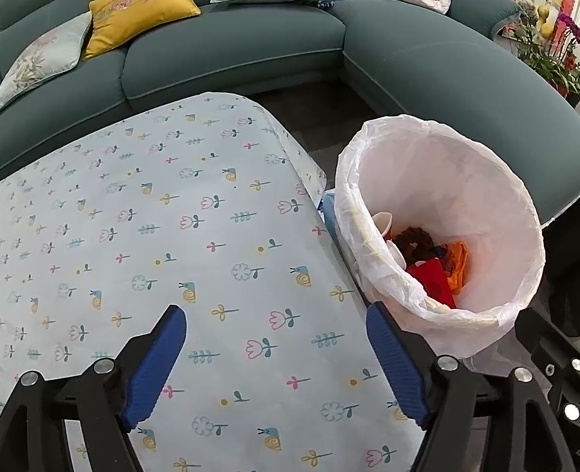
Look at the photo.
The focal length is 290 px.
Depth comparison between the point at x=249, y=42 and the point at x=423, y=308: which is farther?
point at x=249, y=42
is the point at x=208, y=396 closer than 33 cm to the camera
Yes.
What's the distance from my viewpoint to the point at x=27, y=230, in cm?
26.7
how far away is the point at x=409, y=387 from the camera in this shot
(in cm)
7.2
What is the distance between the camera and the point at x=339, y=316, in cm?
22.2
